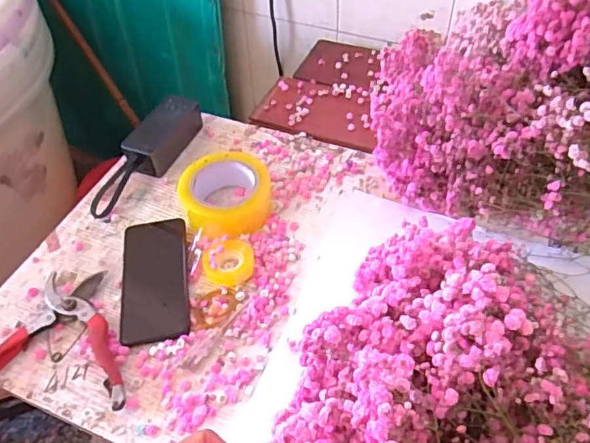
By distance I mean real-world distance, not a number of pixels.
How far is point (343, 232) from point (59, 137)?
2.830ft

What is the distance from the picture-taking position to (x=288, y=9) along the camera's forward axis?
1006 millimetres

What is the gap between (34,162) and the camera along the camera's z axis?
43.40 inches

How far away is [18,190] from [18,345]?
617 millimetres

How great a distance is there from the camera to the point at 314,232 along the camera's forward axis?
65.6cm

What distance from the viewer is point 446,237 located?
1.449ft

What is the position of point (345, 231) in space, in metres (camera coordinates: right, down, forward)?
(0.064, 0.013, 0.657)

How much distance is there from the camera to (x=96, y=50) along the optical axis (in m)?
1.314

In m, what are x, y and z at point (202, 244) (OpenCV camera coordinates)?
(-0.114, 0.029, 0.641)

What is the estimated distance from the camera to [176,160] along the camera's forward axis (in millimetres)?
758

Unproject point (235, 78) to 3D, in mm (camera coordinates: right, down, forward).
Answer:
(-137, -328, 1187)

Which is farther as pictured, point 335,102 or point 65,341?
point 335,102

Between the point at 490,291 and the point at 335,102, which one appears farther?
the point at 335,102

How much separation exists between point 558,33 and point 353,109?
0.975ft

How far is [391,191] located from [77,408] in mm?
448

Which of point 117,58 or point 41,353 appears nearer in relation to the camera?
point 41,353

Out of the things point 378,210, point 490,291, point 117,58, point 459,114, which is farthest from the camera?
point 117,58

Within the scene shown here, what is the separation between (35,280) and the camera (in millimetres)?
630

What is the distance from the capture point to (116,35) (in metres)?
1.261

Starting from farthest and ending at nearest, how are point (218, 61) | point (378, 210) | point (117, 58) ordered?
1. point (117, 58)
2. point (218, 61)
3. point (378, 210)

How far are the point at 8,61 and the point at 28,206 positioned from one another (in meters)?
0.335

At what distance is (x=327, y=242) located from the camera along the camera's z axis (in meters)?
0.647

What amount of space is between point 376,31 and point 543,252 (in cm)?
52.9
